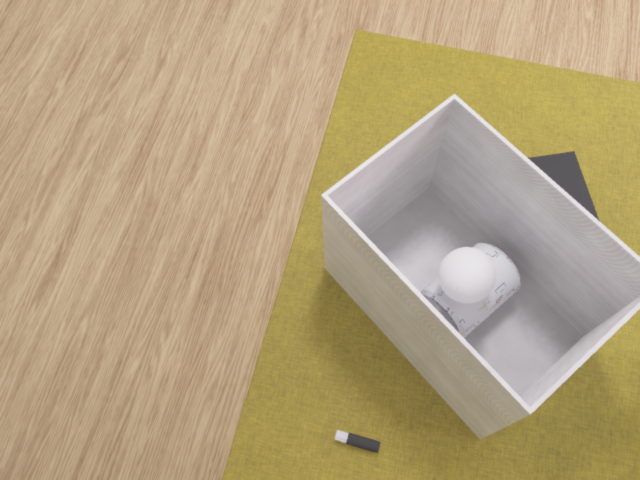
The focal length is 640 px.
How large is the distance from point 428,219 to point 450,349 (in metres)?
0.287

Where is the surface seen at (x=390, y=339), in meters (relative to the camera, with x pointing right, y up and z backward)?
(0.093, -0.131, -0.836)

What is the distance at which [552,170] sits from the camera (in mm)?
854

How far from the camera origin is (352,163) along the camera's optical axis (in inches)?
37.33

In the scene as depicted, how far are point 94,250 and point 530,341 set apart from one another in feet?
4.558

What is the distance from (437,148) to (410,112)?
18.1 centimetres

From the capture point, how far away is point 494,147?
0.724m

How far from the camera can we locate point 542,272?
2.674 ft

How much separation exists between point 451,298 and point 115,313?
1267mm

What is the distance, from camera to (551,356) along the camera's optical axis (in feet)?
2.707

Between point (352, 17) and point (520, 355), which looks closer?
point (520, 355)

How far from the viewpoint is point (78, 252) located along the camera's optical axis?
185.5cm

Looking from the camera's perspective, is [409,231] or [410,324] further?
[409,231]

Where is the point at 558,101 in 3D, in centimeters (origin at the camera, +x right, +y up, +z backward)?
(36.9, 21.5, -98.4)

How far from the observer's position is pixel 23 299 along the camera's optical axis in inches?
70.90

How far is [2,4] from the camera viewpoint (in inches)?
88.02

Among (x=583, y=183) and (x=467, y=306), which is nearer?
(x=467, y=306)
